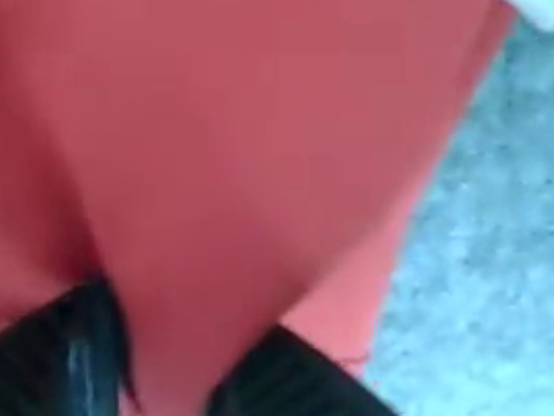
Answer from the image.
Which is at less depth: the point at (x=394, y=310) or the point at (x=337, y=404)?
The point at (x=337, y=404) is closer.
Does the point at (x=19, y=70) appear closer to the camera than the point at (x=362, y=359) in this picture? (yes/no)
yes
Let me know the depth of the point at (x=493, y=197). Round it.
About 14 centimetres.
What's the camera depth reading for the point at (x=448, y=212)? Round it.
Maybe 14 centimetres.
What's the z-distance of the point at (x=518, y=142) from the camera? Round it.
14 centimetres from the camera.
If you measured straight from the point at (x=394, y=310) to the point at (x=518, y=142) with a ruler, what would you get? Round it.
Just about 3 centimetres.
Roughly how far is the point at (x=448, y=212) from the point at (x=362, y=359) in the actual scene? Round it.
It comes to 3 centimetres.
